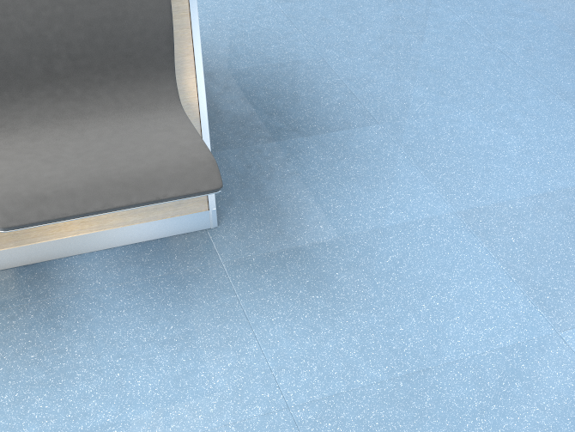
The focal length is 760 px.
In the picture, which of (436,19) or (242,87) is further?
(436,19)

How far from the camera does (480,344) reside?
192 cm

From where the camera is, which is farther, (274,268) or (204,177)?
(274,268)

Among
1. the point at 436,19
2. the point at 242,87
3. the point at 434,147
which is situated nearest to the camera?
the point at 434,147

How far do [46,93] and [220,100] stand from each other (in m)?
0.92

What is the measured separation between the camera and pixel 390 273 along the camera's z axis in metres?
2.09

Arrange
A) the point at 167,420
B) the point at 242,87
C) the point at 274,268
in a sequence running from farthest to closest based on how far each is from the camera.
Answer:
the point at 242,87 > the point at 274,268 > the point at 167,420

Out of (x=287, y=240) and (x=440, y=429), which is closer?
(x=440, y=429)

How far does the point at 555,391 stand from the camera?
1832 millimetres

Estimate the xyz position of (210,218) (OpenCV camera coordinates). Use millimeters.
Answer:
(-219, 7, 2157)

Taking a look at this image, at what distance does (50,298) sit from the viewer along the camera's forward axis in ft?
6.29

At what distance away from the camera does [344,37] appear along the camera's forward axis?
3.13 m

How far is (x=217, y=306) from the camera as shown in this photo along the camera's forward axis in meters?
1.95

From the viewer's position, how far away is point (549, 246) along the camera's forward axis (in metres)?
2.23

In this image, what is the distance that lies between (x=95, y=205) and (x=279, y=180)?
0.85 m

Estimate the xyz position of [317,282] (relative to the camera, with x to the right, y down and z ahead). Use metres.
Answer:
(0.08, 0.18, 2.04)

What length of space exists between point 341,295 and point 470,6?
6.44 feet

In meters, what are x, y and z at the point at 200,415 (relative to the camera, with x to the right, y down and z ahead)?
(-0.19, 0.44, 1.69)

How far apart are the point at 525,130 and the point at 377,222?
2.56ft

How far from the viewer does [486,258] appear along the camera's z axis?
2.16 metres

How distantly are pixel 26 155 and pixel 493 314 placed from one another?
1231 millimetres

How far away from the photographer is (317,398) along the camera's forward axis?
5.77 feet

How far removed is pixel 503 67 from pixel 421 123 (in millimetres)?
582
